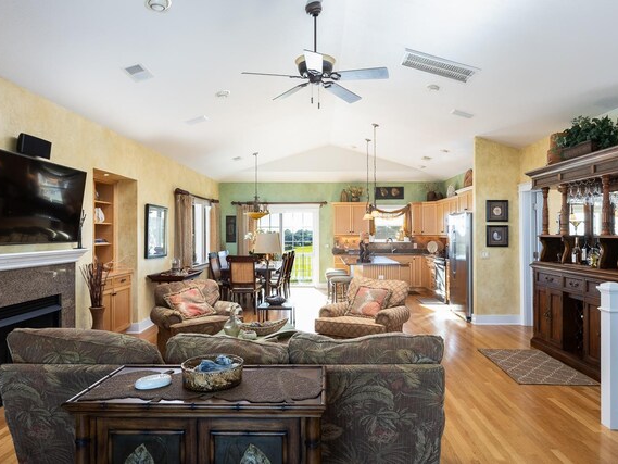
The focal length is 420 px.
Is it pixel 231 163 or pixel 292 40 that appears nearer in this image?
pixel 292 40

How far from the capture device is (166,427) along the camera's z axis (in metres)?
1.73

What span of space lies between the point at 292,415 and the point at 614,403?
2.84 meters

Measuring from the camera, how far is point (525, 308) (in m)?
6.51

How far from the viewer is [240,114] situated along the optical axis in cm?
614

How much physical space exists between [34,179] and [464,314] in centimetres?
631

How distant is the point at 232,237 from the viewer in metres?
10.9

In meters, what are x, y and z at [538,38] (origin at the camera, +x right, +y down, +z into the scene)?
(1.92, -1.62, 3.47)

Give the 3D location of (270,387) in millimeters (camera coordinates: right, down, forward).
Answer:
(-167, 685, 1852)

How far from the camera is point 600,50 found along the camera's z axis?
3.47m

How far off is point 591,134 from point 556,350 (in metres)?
2.42

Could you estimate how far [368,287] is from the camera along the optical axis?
5.05m

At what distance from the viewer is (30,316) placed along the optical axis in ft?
12.7

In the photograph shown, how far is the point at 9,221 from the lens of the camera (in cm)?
351

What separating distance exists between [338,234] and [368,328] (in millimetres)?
6290

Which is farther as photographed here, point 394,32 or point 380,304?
point 380,304

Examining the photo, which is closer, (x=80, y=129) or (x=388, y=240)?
(x=80, y=129)

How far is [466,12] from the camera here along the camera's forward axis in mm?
3302

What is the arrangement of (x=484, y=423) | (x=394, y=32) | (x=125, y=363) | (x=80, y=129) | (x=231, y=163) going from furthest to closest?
(x=231, y=163), (x=80, y=129), (x=394, y=32), (x=484, y=423), (x=125, y=363)

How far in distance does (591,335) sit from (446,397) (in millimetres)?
1739

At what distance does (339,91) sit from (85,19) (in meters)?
2.10

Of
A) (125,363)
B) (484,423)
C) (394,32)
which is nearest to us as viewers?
(125,363)

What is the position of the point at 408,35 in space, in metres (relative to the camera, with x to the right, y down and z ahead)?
(0.93, -1.83, 3.88)
